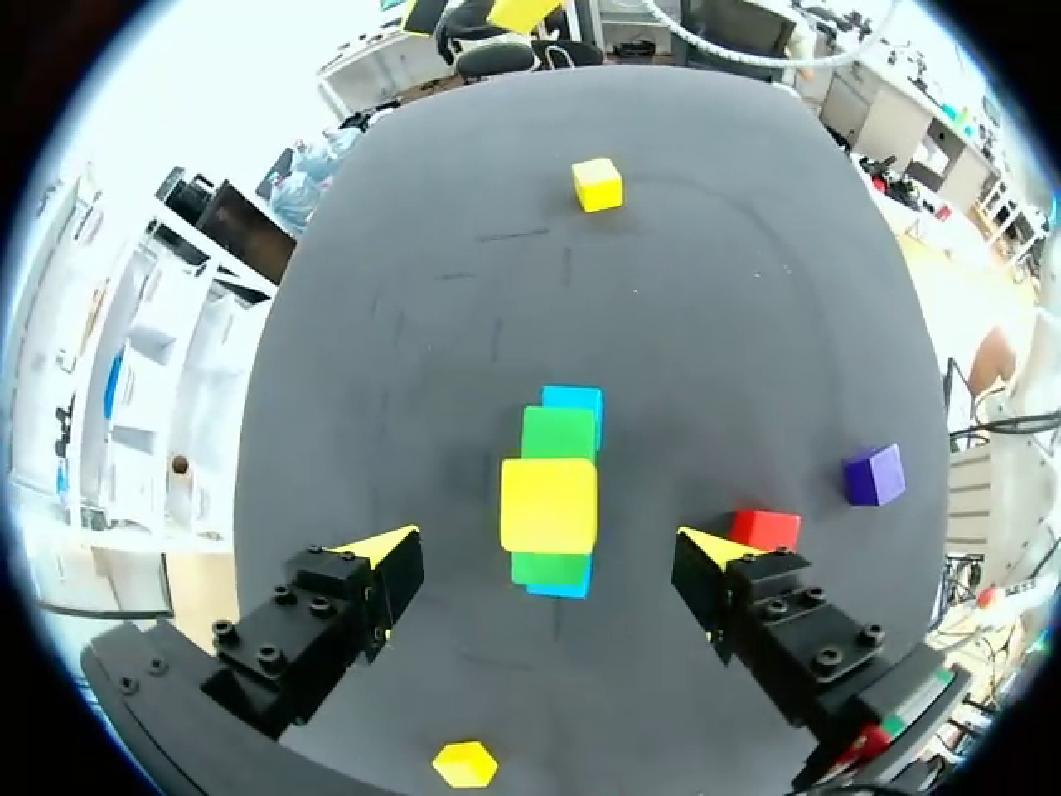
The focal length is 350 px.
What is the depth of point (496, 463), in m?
0.21
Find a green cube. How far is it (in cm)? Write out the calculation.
Position in the image: (554, 431)
Edges: (523, 432), (596, 434)
Apparent span = √((596 − 523)² + (434 − 432)²) = 73 px
True span ≈ 3.1 cm
Distance = focal length × true span ÷ apparent span = 350 × 3.1 ÷ 73 = 14.9 cm
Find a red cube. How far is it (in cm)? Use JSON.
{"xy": [756, 529], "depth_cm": 14.3}
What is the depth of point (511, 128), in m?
0.30
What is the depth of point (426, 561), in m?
0.20
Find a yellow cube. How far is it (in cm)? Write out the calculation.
Position in the image: (547, 493)
Edges: (501, 506), (595, 506)
Apparent span = 595 − 501 = 94 px
True span ≈ 3.4 cm
Distance = focal length × true span ÷ apparent span = 350 × 3.4 ÷ 94 = 12.7 cm
